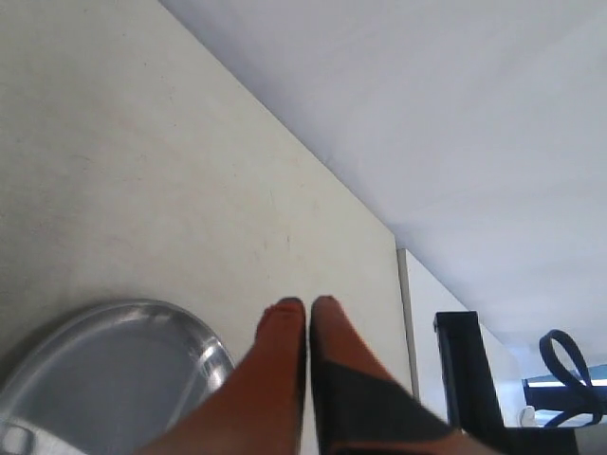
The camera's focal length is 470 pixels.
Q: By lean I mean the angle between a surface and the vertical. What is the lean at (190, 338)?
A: About 67°.
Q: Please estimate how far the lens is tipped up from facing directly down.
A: About 64°.
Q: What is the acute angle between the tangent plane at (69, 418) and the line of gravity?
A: About 88°.
